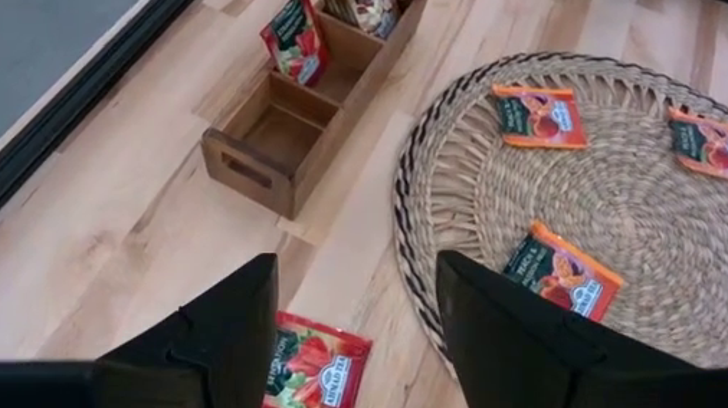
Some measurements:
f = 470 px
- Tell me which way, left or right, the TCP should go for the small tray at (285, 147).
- Going by the photo, left.
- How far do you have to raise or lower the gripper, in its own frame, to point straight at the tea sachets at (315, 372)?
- The gripper should go 15.9 cm down.
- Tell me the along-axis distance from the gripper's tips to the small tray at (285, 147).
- I'd say 27.2 cm.
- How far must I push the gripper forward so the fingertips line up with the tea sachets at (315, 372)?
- 15.0 cm.
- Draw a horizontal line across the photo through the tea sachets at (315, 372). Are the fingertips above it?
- Yes.
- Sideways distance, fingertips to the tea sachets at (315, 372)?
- From here, 1.2 cm left.
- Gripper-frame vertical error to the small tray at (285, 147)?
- Go 3.8 cm down.
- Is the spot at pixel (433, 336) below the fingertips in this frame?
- Yes.
